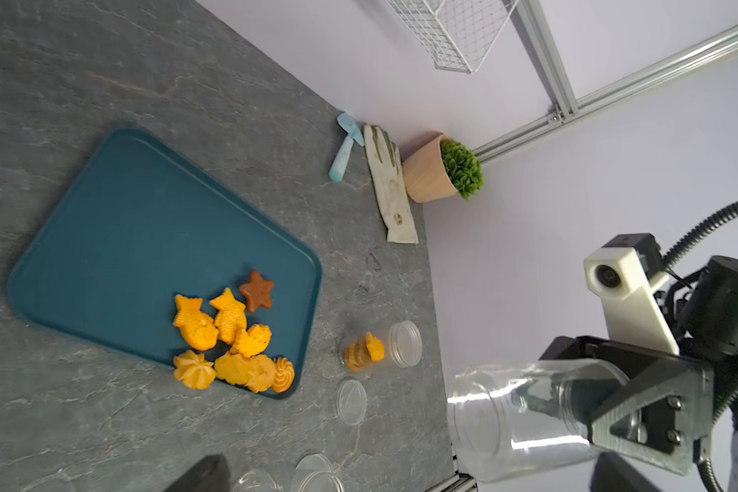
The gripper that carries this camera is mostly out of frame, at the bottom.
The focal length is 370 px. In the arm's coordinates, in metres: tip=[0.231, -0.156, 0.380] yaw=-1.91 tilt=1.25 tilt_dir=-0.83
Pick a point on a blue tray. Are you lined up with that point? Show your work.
Blue tray: at (149, 234)
Spot straight below the gripper: (7, 487)
Gap right in the picture ≈ 0.021 m
Gap up in the picture ≈ 0.220 m
Picture right, in the arm's axes = (cos(yaw), sin(yaw)) = (cos(-1.91), sin(-1.91)) = (-0.333, -0.943)
Picture up, in the arm's axes = (-sin(yaw), cos(yaw)) = (0.943, -0.333)
Move = gap right × picture right + gap up × picture up = 0.021 × (-0.333, -0.943) + 0.220 × (0.943, -0.333) = (0.200, -0.093) m
New position = tip + move = (0.231, -0.156) + (0.200, -0.093) = (0.431, -0.249) m
Distance to move = √(0.200² + (-0.093)²) = 0.221 m
Lined up (within 0.02 m)? 0.221 ≥ 0.02, so no
